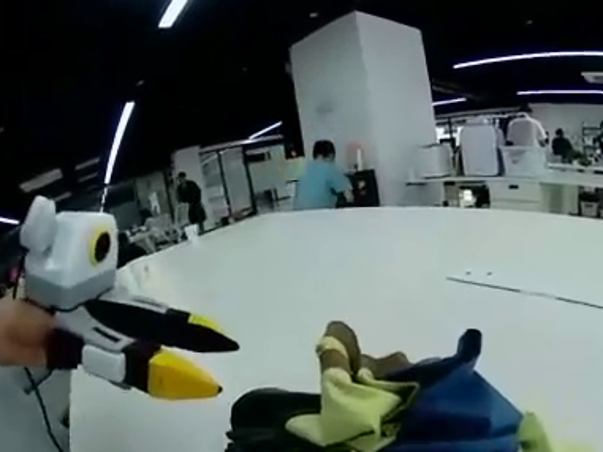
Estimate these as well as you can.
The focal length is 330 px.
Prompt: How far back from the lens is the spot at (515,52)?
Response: Roughly 3.476 m from the viewpoint.

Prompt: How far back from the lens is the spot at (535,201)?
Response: Roughly 1.790 m from the viewpoint.

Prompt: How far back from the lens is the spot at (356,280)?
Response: Roughly 0.548 m from the viewpoint.

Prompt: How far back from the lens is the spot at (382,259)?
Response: Roughly 0.636 m from the viewpoint.

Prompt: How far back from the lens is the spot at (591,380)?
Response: Roughly 0.180 m from the viewpoint.

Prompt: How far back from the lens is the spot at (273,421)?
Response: Roughly 0.214 m from the viewpoint.

